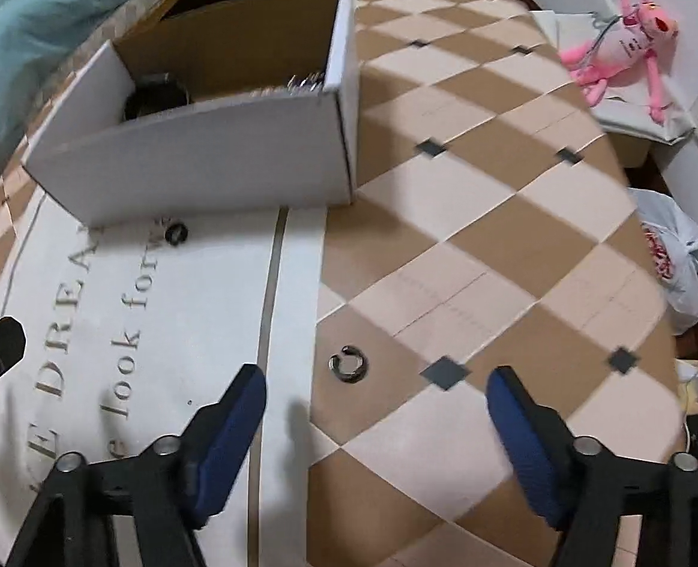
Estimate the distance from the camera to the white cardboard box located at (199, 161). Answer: 14.8 centimeters
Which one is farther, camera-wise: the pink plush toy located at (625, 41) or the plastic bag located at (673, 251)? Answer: the pink plush toy
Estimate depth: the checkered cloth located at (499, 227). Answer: 16.4 centimeters
